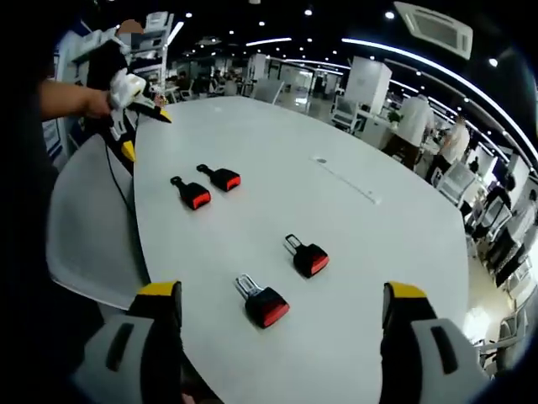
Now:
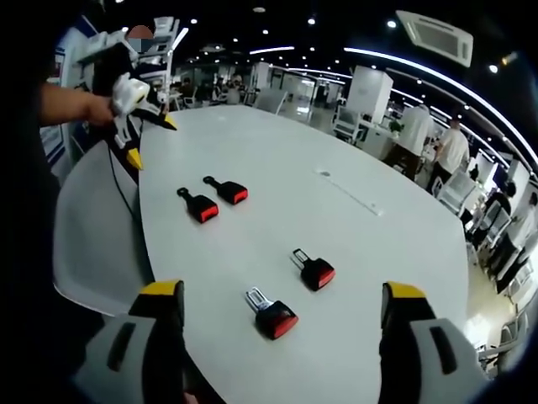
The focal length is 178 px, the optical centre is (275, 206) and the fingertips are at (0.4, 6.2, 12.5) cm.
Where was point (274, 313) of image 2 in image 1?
[264, 300]
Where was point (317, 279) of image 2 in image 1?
[310, 265]
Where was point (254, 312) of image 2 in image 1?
[244, 299]
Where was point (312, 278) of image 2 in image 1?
[304, 264]
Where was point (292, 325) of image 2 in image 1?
[283, 313]
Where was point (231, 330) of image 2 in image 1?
[221, 318]
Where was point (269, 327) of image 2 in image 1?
[259, 315]
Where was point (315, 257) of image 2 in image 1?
[308, 243]
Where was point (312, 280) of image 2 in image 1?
[304, 267]
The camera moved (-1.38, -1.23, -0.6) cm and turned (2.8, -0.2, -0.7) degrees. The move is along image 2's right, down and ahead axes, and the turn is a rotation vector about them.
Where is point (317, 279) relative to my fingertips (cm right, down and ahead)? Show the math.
Same point in image 1: (310, 265)
Lens distortion: small
Without the rotation = (310, 265) rotated by (-2.8, 0.2, 0.7) degrees = (310, 275)
Shift in x = 310 - 317 = -7 px, too small to triangulate
Depth: about 26.8 cm
Right of the camera: about 6.9 cm
Down from the camera: about 11.9 cm
Offset = (right, down, depth) - fingertips = (6.9, 11.9, 26.8) - (0.4, 6.2, 12.5) = (6.5, 5.7, 14.3) cm
Between the fingers? no
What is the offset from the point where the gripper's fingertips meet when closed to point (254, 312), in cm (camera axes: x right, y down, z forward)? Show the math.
Same point in image 1: (244, 299)
Lens distortion: too large to triangulate
Depth: about 23.5 cm
Right of the camera: about -3.2 cm
Down from the camera: about 16.2 cm
Offset = (right, down, depth) - fingertips = (-3.2, 16.2, 23.5) - (0.4, 6.2, 12.5) = (-3.6, 10.0, 11.0) cm
Between the fingers? no
